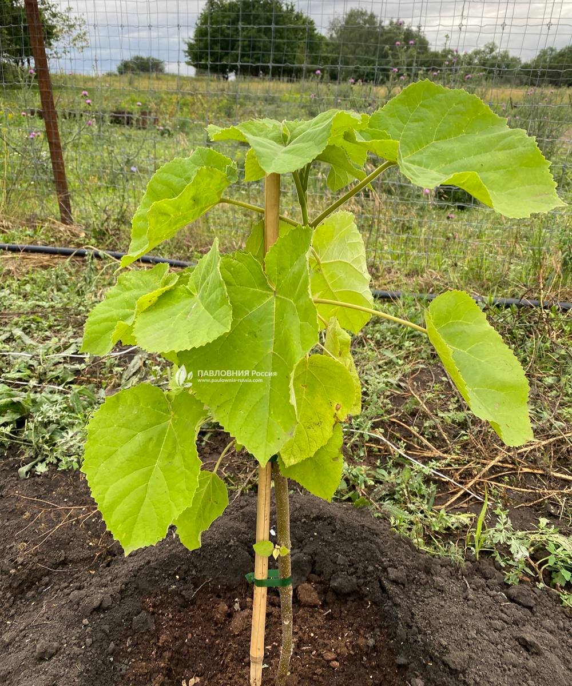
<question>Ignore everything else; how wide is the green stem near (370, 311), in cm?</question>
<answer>0.7 centimeters.</answer>
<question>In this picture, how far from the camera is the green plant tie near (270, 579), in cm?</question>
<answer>110.4 centimeters.</answer>
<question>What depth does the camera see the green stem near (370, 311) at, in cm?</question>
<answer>96.0 centimeters.</answer>
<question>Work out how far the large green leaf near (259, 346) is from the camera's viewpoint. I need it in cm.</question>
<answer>86.3 centimeters.</answer>
